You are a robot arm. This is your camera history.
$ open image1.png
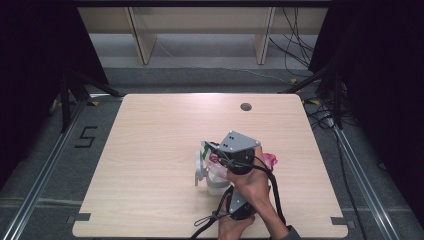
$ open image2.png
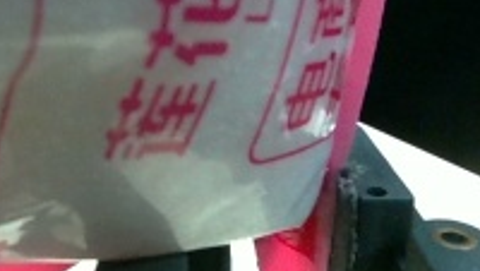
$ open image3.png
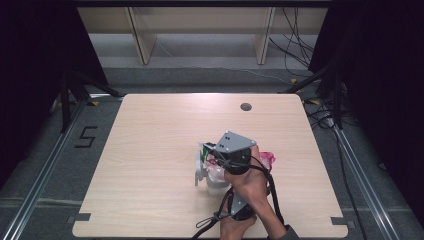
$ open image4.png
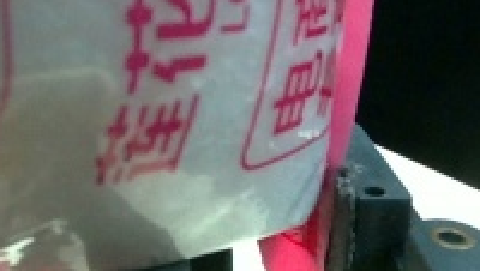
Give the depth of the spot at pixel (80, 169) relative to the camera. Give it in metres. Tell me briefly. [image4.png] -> Close to 0.055m.
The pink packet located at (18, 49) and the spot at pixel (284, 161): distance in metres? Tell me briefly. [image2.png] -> Just about 0.036m.
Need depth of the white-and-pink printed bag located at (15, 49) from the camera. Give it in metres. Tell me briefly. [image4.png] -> Around 0.045m.
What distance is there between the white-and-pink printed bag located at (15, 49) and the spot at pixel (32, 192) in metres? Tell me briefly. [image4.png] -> Best guess: 0.017m.
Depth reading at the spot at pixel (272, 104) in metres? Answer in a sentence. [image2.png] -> It's 0.062m away.
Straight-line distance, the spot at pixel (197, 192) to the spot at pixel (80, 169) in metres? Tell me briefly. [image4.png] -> Approximately 0.015m.
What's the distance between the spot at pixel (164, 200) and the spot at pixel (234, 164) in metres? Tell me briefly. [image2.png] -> About 0.010m apart.
